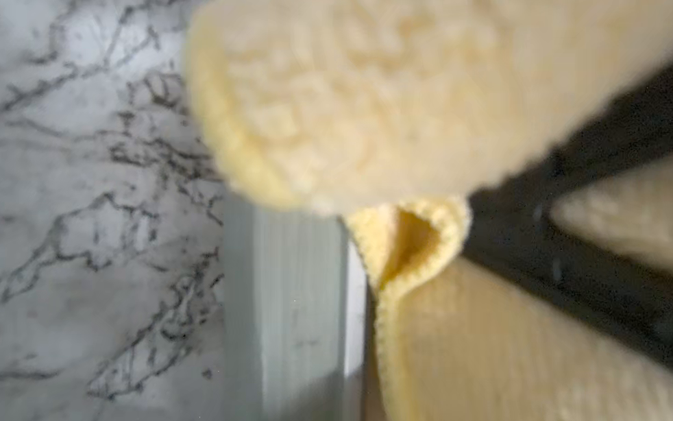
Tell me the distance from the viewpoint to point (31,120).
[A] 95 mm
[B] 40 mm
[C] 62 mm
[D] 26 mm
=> [C] 62 mm
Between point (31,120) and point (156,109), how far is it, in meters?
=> 0.018 m
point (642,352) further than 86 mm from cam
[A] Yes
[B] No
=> [B] No
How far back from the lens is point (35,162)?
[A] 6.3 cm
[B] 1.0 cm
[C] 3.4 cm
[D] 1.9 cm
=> [A] 6.3 cm
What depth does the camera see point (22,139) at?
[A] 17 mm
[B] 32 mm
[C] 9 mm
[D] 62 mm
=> [D] 62 mm
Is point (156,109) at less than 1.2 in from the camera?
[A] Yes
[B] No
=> [B] No
